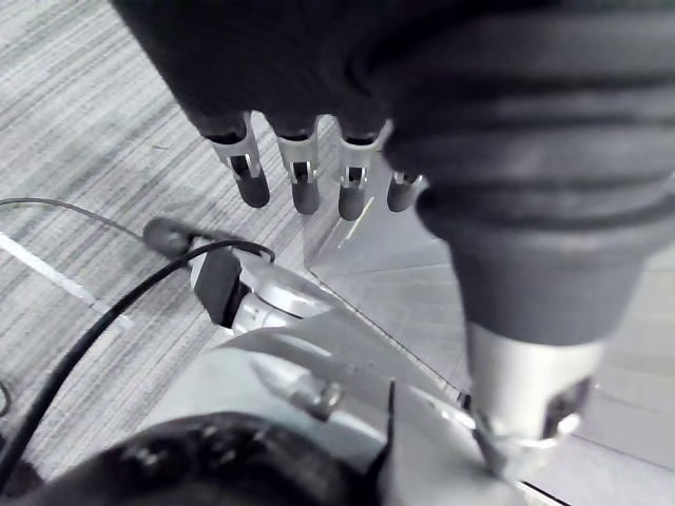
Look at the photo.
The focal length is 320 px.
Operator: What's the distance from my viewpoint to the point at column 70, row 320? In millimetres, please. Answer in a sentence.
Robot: The range from the camera to the point at column 70, row 320 is 496 millimetres.
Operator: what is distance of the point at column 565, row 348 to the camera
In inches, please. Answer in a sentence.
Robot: The depth of the point at column 565, row 348 is 2.4 inches.
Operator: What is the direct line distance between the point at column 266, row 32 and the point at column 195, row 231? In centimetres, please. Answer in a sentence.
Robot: distance from the point at column 266, row 32 to the point at column 195, row 231 is roughly 45.6 centimetres
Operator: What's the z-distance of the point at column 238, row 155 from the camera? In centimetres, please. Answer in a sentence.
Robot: The point at column 238, row 155 lies at roughly 14.1 centimetres from the camera.
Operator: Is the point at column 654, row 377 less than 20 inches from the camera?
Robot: yes
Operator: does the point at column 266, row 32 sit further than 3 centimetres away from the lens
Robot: yes
